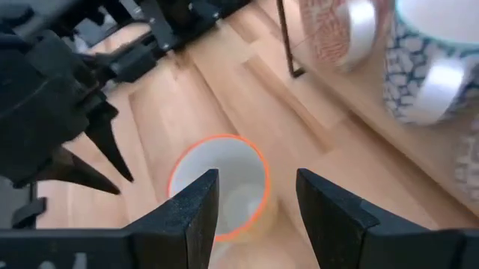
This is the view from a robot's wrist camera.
The lateral offset of the orange-rimmed mug at (225,152) from the gripper fingertips is 23 millimetres to the left.
From the lens, the orange-rimmed mug at (225,152) is about 224 millimetres away.
